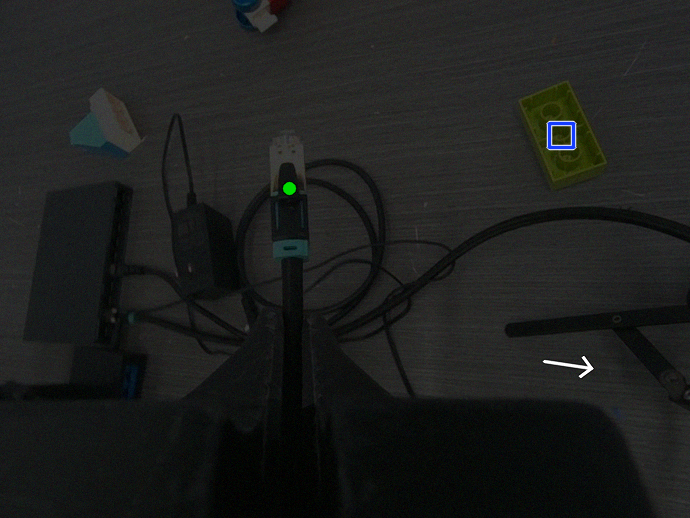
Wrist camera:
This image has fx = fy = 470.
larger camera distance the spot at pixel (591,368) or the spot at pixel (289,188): the spot at pixel (591,368)
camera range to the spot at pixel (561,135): 33 centimeters
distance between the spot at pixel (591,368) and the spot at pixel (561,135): 15 centimeters
